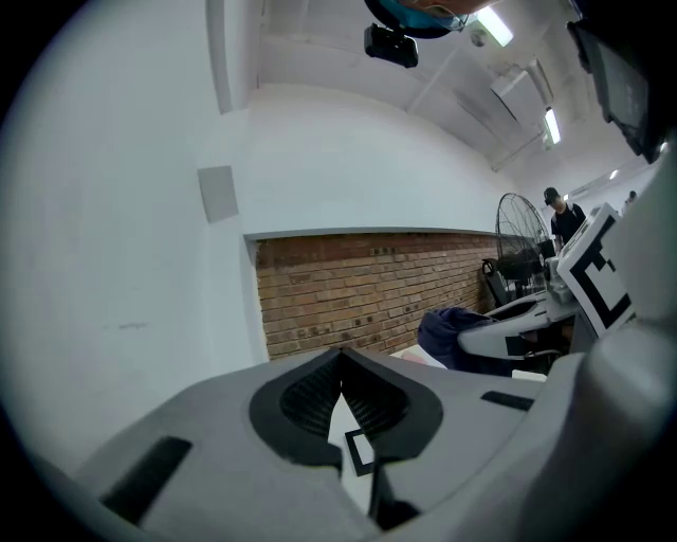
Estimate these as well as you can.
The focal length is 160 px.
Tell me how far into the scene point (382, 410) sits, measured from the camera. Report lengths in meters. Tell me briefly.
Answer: The camera is 0.064 meters from point (382, 410).
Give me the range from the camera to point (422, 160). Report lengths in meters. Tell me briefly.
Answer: Around 1.196 meters.
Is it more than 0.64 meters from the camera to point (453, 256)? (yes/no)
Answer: Yes.
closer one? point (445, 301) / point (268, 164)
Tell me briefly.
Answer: Point (268, 164) is nearer.
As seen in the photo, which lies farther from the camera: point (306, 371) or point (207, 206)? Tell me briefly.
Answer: It would be point (207, 206).
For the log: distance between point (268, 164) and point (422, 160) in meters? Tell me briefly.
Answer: My estimate is 1.308 meters.
